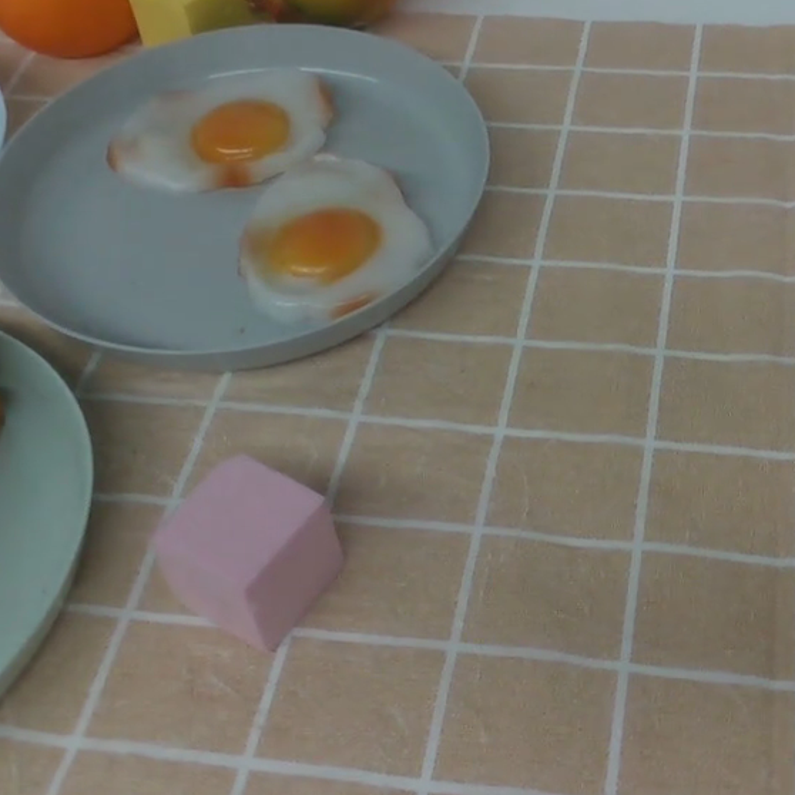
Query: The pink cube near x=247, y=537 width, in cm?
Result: Approx. 4.6 centimeters.
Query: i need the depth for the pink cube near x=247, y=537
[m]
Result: Approx. 0.348 meters.
